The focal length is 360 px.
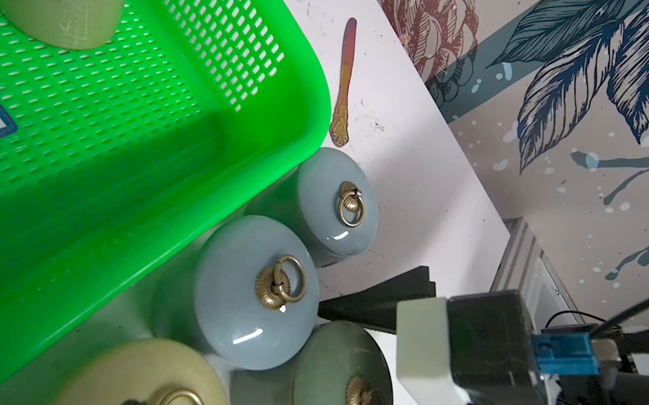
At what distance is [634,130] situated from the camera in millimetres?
561

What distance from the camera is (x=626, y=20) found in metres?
0.518

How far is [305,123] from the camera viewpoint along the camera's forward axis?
264 mm

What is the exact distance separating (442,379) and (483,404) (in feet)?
0.116

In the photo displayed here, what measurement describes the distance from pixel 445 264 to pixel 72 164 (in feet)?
1.406

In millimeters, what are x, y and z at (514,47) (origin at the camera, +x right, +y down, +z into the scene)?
(307, -235, 601)

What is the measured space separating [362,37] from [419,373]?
0.503 meters

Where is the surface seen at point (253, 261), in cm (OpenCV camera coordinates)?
(-3.9, 3.0, 19.2)

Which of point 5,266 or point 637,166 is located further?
point 637,166

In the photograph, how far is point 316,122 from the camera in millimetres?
262

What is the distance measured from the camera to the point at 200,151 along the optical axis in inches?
11.72

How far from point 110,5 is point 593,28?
0.622 meters

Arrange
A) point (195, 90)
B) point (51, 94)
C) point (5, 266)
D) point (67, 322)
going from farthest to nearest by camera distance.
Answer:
point (195, 90) > point (51, 94) > point (5, 266) > point (67, 322)

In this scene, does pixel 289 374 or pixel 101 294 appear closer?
pixel 101 294

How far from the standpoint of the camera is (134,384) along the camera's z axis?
0.460ft

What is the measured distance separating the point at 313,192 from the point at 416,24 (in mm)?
547

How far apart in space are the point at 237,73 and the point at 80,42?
111 mm

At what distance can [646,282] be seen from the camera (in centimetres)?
63.6

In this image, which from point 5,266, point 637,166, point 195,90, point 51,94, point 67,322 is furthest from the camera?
point 637,166

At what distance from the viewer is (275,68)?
0.276 m

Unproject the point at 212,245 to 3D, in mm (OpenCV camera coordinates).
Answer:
(-60, 22, 187)

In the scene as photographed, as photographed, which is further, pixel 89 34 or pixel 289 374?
pixel 89 34

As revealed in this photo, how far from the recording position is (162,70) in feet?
0.982
